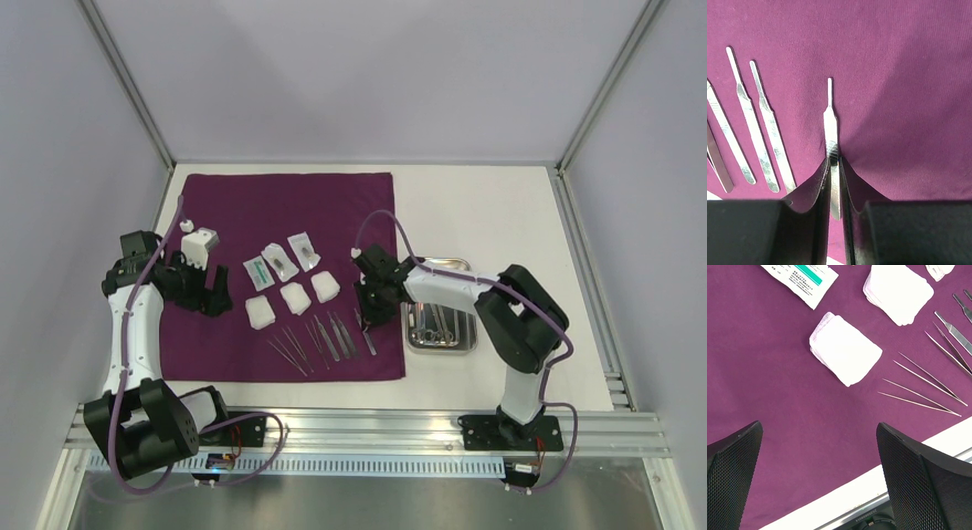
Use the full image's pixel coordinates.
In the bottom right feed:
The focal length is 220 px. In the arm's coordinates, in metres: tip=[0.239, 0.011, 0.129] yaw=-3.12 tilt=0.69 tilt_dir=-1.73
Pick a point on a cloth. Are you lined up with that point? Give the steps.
Cloth: pixel (722, 365)
Spot straight below the gripper: (806, 399)
Gap right in the picture ≈ -0.090 m
Gap up in the picture ≈ 0.040 m
Picture right, in the arm's axes = (cos(yaw), sin(yaw)) = (cos(-3.12), sin(-3.12)) = (-1.000, -0.022)
Picture up, in the arm's axes = (-sin(yaw), cos(yaw)) = (0.022, -1.000)
Move = gap right × picture right + gap up × picture up = -0.090 × (-1.000, -0.022) + 0.040 × (0.022, -1.000) = (0.091, -0.038) m
Target = tip + move = (0.239, 0.011) + (0.091, -0.038) = (0.330, -0.027) m
Length of the move = √(0.091² + (-0.038)²) = 0.099 m
Lined up (within 0.02 m)? 0.099 ≥ 0.02, so no
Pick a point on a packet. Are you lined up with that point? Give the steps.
Packet: pixel (800, 276)
Spot straight below the gripper: (806, 399)
Gap right in the picture ≈ -0.005 m
Gap up in the picture ≈ 0.131 m
Picture right, in the arm's axes = (cos(yaw), sin(yaw)) = (cos(-3.12), sin(-3.12)) = (-1.000, -0.022)
Picture up, in the arm's axes = (-sin(yaw), cos(yaw)) = (0.022, -1.000)
Move = gap right × picture right + gap up × picture up = -0.005 × (-1.000, -0.022) + 0.131 × (0.022, -1.000) = (0.008, -0.131) m
Target = tip + move = (0.239, 0.011) + (0.008, -0.131) = (0.247, -0.120) m
Length of the move = √(0.008² + (-0.131)²) = 0.131 m
Lined up (within 0.02 m)? 0.131 ≥ 0.02, so no
